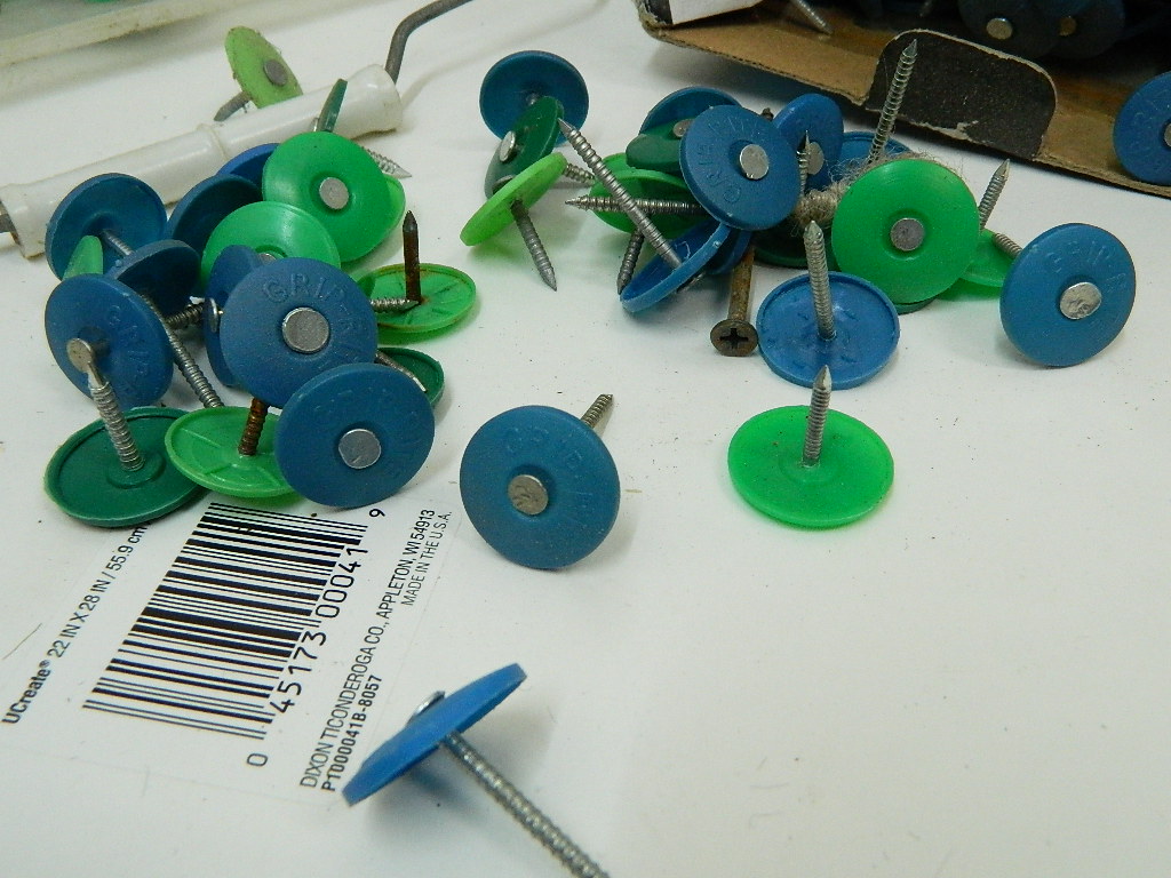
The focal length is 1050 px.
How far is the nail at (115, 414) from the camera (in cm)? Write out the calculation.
Edges: (91, 369), (136, 470)
Actual span ≈ 1.7 cm
Span in the image = sqrt((136 - 91)^2 + (470 - 369)^2) = 111 px
Depth = focal length * actual span / span in the image = 1050 * 1.7 / 111 = 16.1 cm
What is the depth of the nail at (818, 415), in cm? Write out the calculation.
Edges: (826, 365), (808, 465)
Actual span ≈ 1.5 cm
Span in the image = sqrt((826 - 808)^2 + (465 - 365)^2) = 102 px
Depth = focal length * actual span / span in the image = 1050 * 1.5 / 102 = 15.4 cm
